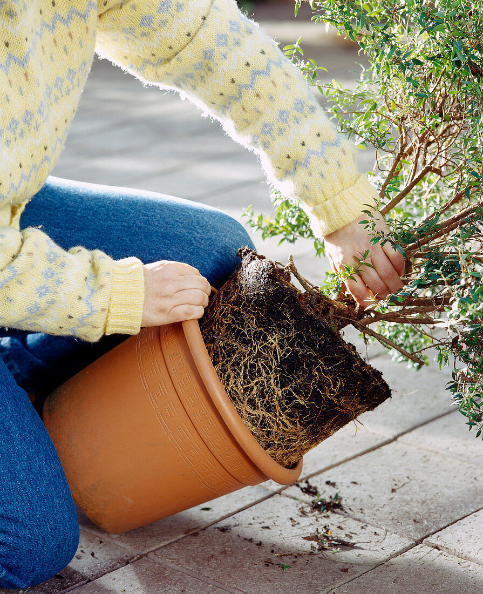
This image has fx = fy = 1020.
Input: is the camera less than 2 metres away from the knitted cuff located at column 126, row 297
(Y/N)
Output: Y
Input: Give me the depth of the soil clump.
Output: 1.26 metres
Input: Next: the pot rim or the spot at column 346, row 492, which is closer to the camera?
Output: the pot rim
